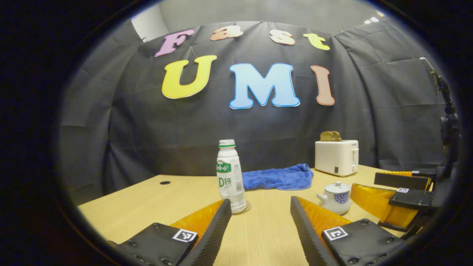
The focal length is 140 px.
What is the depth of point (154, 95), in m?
0.59
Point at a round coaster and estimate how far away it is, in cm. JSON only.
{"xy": [248, 204], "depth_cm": 34.9}
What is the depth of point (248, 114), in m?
0.67
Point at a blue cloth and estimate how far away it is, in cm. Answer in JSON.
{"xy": [291, 178], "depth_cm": 51.6}
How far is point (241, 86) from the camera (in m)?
0.67
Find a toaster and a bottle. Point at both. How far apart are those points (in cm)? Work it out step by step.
Toaster: at (336, 154), depth ≈ 51.7 cm
Bottle: at (227, 165), depth ≈ 28.6 cm
Offset across the image ≈ 41.0 cm
Depth offset = 51.7 - 28.6 = 23.1 cm
Total distance = √(offset across the image² + depth offset²) = √(41.0² + 23.1²) = 47.1 cm
